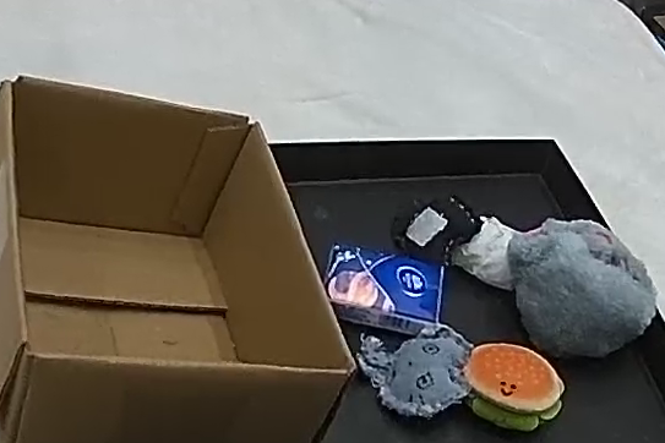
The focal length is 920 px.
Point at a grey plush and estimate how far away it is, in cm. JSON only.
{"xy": [582, 290], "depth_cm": 51.7}
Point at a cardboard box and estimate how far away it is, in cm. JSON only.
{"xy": [153, 317], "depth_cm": 50.1}
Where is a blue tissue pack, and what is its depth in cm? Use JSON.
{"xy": [377, 290], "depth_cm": 53.9}
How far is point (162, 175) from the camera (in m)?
0.525
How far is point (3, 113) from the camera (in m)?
0.441
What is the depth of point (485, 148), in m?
0.658
